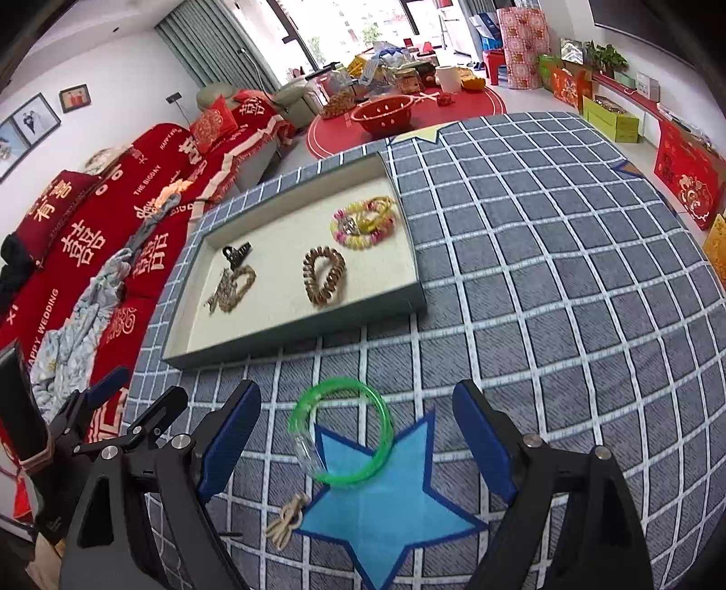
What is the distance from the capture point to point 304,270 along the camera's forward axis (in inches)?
9.78

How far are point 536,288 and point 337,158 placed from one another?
0.359m

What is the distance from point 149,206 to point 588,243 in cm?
187.7

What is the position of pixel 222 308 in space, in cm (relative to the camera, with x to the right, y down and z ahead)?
(-15.3, -0.2, 29.7)

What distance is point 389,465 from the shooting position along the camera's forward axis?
0.156 meters

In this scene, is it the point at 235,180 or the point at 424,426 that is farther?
the point at 235,180

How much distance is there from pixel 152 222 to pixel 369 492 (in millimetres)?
1430

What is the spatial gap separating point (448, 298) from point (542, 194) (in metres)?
0.156

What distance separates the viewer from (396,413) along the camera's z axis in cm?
17.4

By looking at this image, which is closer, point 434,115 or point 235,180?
point 434,115

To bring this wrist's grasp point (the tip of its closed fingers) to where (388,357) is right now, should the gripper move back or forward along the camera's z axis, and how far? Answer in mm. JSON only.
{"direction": "forward", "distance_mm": 67}

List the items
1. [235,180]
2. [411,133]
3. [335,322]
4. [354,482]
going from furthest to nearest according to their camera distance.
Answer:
1. [235,180]
2. [411,133]
3. [335,322]
4. [354,482]

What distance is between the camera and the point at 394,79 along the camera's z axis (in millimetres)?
838

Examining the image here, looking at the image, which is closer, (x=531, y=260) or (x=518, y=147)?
(x=531, y=260)

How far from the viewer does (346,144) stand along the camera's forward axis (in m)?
0.697

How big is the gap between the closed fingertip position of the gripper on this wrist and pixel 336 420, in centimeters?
7.2

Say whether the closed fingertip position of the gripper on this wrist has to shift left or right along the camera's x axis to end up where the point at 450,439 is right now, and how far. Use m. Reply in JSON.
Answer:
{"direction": "right", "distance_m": 0.057}

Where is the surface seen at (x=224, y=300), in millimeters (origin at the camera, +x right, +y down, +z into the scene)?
(-151, -11, 299)

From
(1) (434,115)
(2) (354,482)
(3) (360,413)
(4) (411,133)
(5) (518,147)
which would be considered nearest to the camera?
(2) (354,482)

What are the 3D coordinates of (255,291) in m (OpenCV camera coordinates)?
(-0.109, -0.021, 0.292)

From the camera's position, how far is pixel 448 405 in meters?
0.163

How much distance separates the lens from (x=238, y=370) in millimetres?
247

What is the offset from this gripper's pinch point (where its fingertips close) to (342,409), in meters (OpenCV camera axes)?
(-0.010, 0.034, 0.060)

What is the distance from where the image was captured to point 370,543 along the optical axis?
0.131m

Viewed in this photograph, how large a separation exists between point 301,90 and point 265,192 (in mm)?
2117

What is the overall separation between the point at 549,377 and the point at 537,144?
0.297 m

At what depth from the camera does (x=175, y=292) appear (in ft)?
1.303
